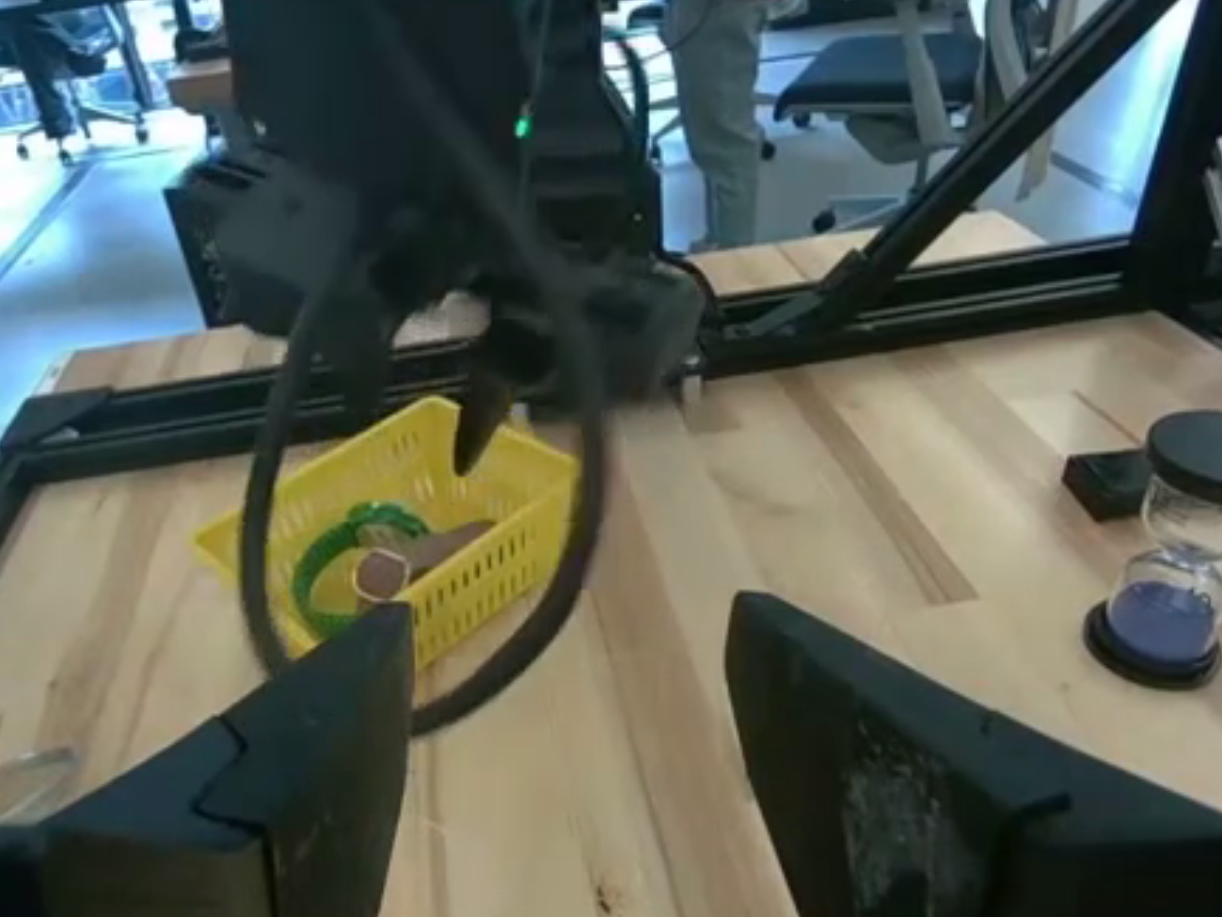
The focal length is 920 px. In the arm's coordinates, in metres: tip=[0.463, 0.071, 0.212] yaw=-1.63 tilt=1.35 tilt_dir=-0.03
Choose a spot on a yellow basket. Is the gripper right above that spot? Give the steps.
Yellow basket: pixel (393, 464)
Where the gripper would land: below the picture
Gap right in the picture ≈ -0.090 m
Gap up in the picture ≈ 0.324 m
Picture right, in the arm's axes = (cos(yaw), sin(yaw)) = (cos(-1.63), sin(-1.63)) = (-0.059, -0.998)
Picture up, in the arm's axes = (-sin(yaw), cos(yaw)) = (0.998, -0.059)
Move = gap right * picture right + gap up * picture up = -0.090 * (-0.059, -0.998) + 0.324 * (0.998, -0.059) = (0.329, 0.071) m
Goal = tip + move = (0.463, 0.071) + (0.329, 0.071) = (0.792, 0.142) m
Length of the move = sqrt(0.329^2 + 0.071^2) = 0.337 m
Lined up (within 0.02 m)? 0.337 >= 0.02, so no
